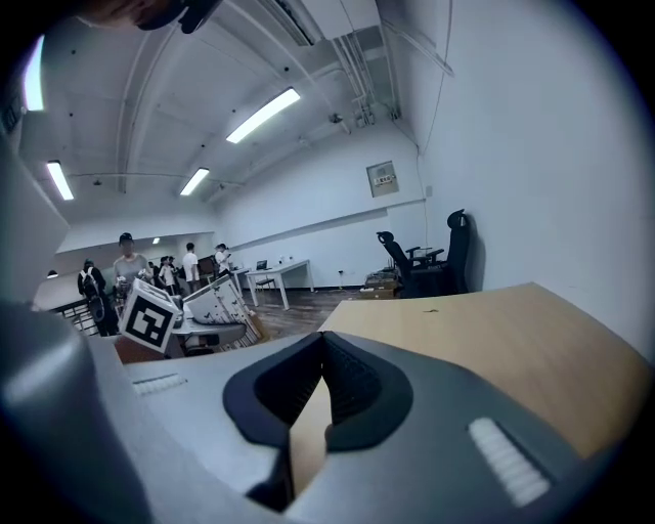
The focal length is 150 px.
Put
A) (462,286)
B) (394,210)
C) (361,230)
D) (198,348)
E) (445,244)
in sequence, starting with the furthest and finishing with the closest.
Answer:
(361,230) → (394,210) → (445,244) → (462,286) → (198,348)

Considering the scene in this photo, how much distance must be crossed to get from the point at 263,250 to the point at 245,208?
1221 millimetres

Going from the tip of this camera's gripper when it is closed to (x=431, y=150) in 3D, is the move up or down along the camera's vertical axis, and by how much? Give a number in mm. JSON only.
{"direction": "up", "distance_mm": 1313}

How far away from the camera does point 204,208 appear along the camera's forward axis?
12.892 ft

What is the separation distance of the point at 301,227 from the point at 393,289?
212.2 cm

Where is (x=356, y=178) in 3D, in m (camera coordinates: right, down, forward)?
(0.547, -1.341, 2.416)

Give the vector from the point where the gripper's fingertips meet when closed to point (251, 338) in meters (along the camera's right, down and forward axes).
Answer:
(-0.127, 0.094, 0.143)

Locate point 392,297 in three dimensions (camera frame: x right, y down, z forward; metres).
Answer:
(1.053, 0.609, 2.234)

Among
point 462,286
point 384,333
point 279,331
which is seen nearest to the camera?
point 384,333

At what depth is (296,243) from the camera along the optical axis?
333.4 centimetres

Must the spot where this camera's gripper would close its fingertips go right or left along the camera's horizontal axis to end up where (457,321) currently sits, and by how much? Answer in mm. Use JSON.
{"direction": "right", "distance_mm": 439}

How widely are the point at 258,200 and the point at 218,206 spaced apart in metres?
1.978

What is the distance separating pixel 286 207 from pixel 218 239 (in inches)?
124.39

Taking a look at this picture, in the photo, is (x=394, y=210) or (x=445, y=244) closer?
(x=445, y=244)

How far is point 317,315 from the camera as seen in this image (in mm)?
2192

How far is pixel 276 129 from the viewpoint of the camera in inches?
84.23

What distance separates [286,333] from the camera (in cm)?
185.0

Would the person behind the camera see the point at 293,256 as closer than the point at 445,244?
No

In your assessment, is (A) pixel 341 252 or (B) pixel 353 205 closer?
(B) pixel 353 205

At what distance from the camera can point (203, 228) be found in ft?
12.967

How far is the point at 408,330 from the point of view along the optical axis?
0.436m

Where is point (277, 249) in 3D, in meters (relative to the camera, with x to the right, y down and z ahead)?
(-1.107, -0.208, 3.600)

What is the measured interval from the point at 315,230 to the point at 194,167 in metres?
3.008

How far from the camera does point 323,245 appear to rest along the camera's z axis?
3053mm

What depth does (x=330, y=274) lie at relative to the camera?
10.305 feet

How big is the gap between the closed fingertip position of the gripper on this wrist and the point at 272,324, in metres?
2.337

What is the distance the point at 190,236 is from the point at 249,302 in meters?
3.456
